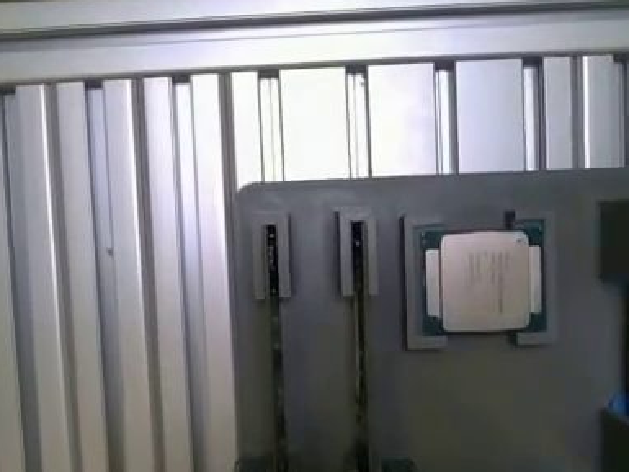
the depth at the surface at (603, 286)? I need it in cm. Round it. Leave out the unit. 29
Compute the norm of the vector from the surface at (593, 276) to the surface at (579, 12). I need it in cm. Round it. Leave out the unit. 12
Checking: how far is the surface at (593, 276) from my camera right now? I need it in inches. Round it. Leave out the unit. 11
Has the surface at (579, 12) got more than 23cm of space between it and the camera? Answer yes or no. Yes.
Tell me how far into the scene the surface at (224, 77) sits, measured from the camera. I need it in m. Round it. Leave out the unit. 0.30
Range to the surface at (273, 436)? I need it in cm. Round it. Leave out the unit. 29
